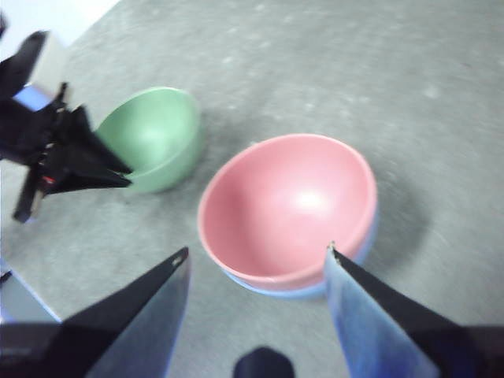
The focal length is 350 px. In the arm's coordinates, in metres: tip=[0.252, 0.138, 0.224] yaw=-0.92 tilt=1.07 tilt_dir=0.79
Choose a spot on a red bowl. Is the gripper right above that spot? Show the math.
Red bowl: at (291, 205)
Going straight down, the gripper lands at: (320, 377)
Offset right in the image ≈ -0.010 m
Offset up in the image ≈ 0.156 m
Image right, in the arm's axes = (cos(yaw), sin(yaw)) = (cos(-0.92), sin(-0.92)) = (0.606, -0.796)
Image up, in the arm's axes = (-sin(yaw), cos(yaw)) = (0.796, 0.606)
Move = offset right · image right + offset up · image up = -0.010 · (0.606, -0.796) + 0.156 · (0.796, 0.606) = (0.118, 0.102) m
Target = tip + move = (0.252, 0.138) + (0.118, 0.102) = (0.370, 0.240) m
Distance to move = √(0.118² + 0.102²) = 0.156 m
Lined up (within 0.02 m)? 0.156 ≥ 0.02, so no
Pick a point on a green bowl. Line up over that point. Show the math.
Green bowl: at (153, 138)
Going straight down, the gripper lands at: (320, 377)
Offset right in the image ≈ -0.203 m
Offset up in the image ≈ 0.314 m
Image right, in the arm's axes = (cos(yaw), sin(yaw)) = (cos(-0.92), sin(-0.92)) = (0.606, -0.796)
Image up, in the arm's axes = (-sin(yaw), cos(yaw)) = (0.796, 0.606)
Move = offset right · image right + offset up · image up = -0.203 · (0.606, -0.796) + 0.314 · (0.796, 0.606) = (0.127, 0.352) m
Target = tip + move = (0.252, 0.138) + (0.127, 0.352) = (0.379, 0.490) m
Distance to move = √(0.127² + 0.352²) = 0.374 m
Lined up before moving (within 0.02 m)? 0.374 ≥ 0.02, so no
